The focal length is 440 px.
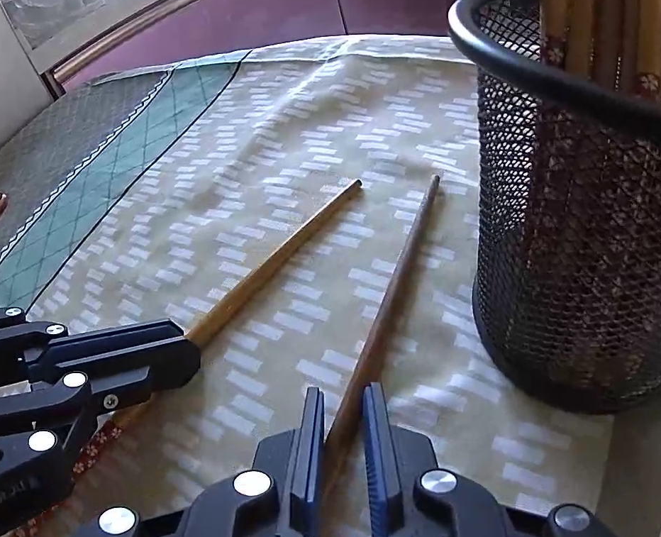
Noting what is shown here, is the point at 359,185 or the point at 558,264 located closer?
the point at 558,264

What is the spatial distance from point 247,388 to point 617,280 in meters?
0.116

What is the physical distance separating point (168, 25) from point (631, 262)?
78.2 cm

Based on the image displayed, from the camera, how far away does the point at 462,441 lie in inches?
4.45

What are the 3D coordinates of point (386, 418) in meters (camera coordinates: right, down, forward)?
(0.013, 0.036, 0.100)

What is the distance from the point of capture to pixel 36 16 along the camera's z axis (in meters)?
0.443

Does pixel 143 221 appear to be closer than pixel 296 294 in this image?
No

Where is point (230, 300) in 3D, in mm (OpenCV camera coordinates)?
(-38, 12, 164)

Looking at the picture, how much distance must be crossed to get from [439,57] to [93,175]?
0.251 meters

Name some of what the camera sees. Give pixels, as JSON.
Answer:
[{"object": "black mesh holder", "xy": [621, 243]}]

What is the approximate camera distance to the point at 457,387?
124 millimetres

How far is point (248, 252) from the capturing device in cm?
18.5

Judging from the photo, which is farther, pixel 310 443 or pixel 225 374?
pixel 225 374

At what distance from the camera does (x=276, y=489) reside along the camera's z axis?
0.255 feet

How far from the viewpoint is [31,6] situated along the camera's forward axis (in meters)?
0.431

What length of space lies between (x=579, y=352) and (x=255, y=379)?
102mm

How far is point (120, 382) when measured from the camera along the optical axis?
122 mm

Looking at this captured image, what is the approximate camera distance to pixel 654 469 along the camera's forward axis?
88 millimetres
